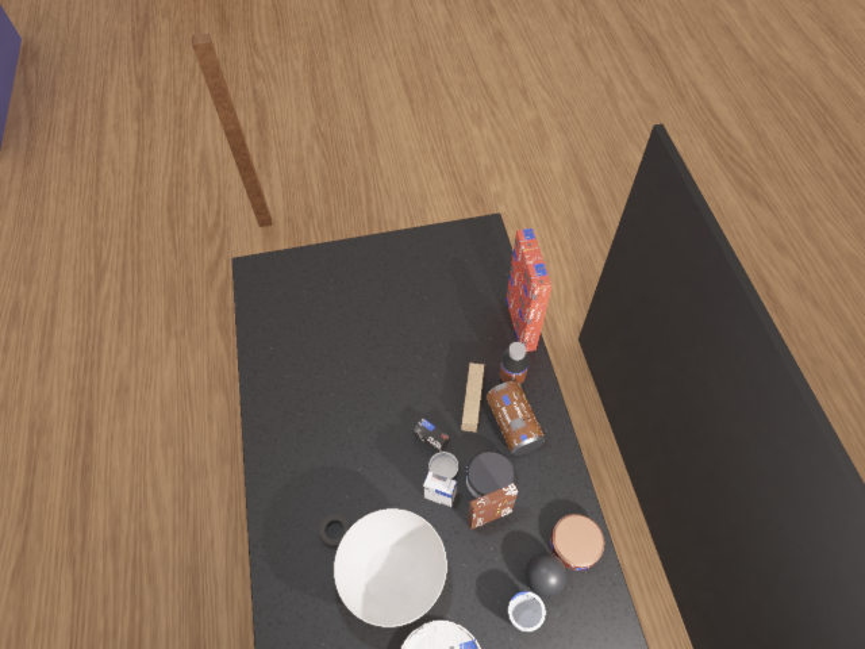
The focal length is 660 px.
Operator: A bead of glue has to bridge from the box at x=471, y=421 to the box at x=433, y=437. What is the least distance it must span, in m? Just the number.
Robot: 0.03
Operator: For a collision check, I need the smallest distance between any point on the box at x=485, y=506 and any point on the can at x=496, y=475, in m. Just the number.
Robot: 0.01
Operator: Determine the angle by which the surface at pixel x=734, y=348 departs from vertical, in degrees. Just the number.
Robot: 0
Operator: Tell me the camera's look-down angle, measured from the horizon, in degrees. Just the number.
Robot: 59
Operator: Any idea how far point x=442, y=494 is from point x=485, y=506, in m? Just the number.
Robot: 0.09
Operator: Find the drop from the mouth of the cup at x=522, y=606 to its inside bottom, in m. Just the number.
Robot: 0.05
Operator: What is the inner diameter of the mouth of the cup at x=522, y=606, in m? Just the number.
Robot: 0.05
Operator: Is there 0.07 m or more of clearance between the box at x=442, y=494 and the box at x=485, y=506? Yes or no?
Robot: No.
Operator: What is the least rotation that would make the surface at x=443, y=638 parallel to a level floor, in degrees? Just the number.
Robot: 2
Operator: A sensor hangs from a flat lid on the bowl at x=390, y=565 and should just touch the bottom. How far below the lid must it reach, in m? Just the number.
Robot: 0.07
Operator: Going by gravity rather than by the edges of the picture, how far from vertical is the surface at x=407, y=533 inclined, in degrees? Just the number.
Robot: 37
